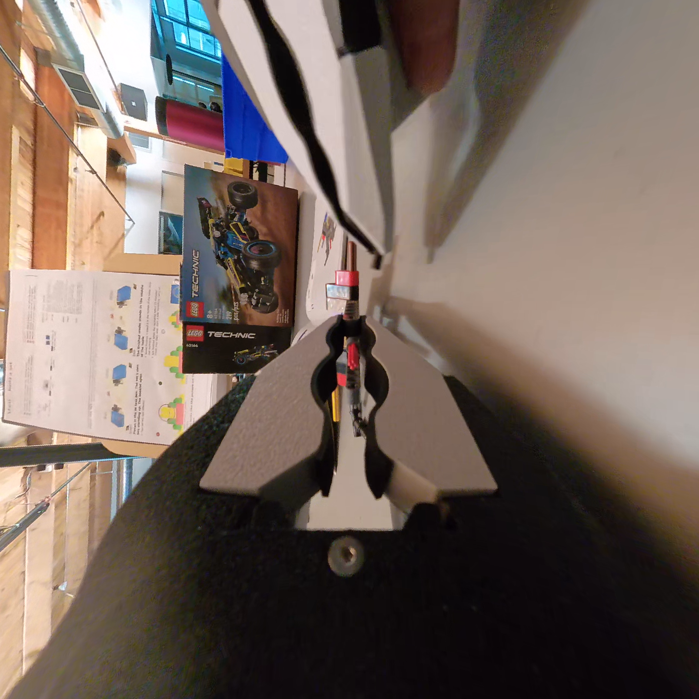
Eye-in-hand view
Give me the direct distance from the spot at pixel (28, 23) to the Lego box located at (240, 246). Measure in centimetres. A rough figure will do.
~604 cm
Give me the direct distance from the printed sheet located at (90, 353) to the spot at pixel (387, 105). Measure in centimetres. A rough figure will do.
~63 cm
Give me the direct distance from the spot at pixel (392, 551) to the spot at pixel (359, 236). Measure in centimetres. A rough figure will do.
~12 cm
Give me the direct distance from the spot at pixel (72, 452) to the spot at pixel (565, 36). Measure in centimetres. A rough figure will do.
~108 cm
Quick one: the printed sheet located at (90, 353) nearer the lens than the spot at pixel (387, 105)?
no
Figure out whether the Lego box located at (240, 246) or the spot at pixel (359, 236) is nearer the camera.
the spot at pixel (359, 236)
